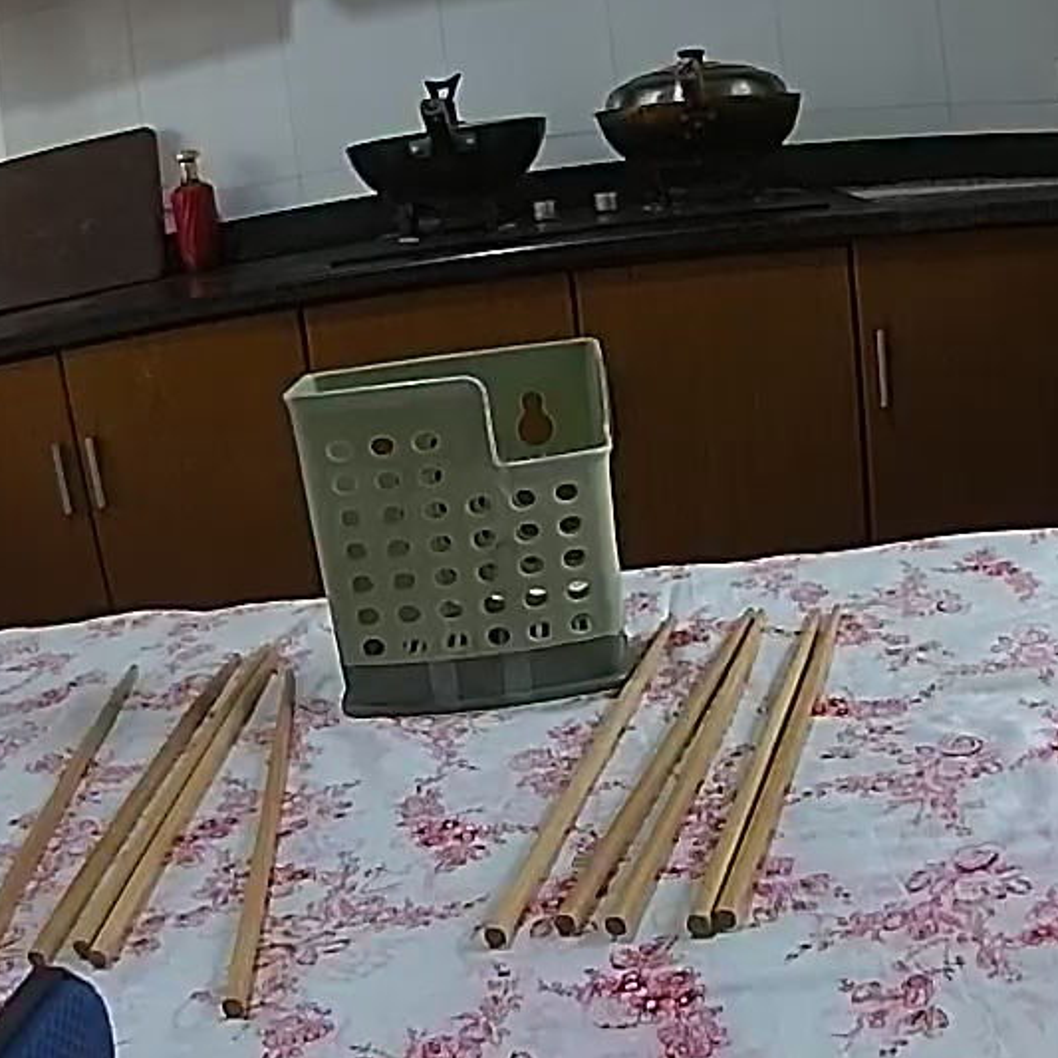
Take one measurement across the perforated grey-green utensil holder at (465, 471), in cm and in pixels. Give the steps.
Actual span ≈ 12.4 cm
Edge pixels: (320, 551), (611, 510)
Span in pixels = √((611 - 320)² + (551 - 510)²) = 294 px
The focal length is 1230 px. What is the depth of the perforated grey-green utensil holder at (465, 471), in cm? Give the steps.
Depth = focal length · actual span / span in pixels = 1230 · 12.4 / 294 = 51.9 cm
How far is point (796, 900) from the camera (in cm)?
36.4
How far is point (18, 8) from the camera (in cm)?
197.4
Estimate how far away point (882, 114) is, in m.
2.048
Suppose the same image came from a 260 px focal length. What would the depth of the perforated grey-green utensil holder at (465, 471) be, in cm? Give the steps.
Depth = focal length · actual span / span in pixels = 260 · 12.4 / 294 = 11.0 cm
